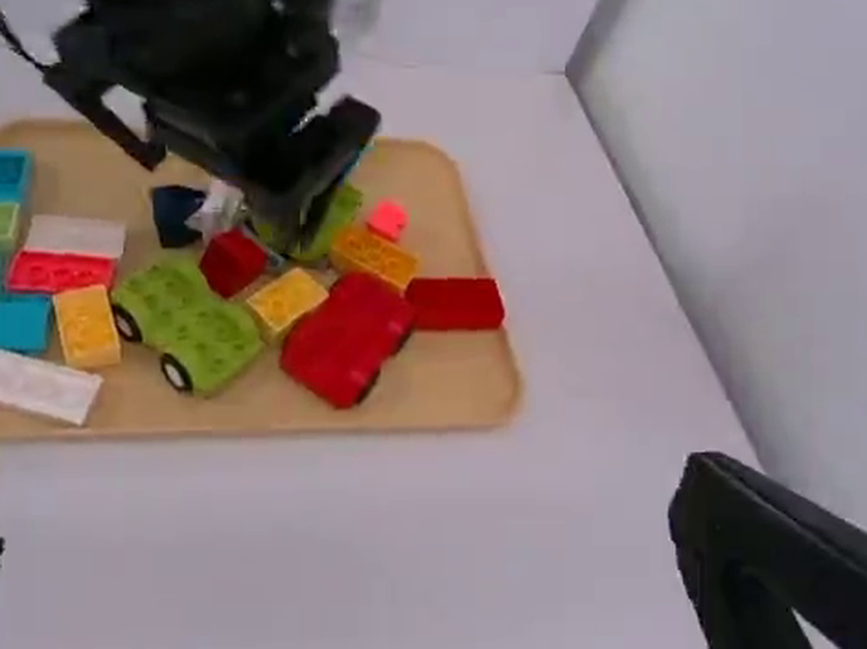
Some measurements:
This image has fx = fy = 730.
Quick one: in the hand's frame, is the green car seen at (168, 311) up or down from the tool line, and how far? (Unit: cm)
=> 17.4 cm down
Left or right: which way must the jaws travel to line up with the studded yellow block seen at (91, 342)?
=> left
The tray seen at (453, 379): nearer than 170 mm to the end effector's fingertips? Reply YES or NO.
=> NO
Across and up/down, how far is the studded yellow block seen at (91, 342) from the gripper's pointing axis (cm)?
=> 14.9 cm to the left / 18.0 cm down
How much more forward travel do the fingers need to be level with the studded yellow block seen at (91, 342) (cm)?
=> about 29.7 cm
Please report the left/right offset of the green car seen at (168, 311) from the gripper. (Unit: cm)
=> 10.7 cm to the left
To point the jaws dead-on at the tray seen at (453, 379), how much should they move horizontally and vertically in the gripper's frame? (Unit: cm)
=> 8.1 cm to the right / 23.3 cm down
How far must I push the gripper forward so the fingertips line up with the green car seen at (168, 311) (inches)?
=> about 12.7 in
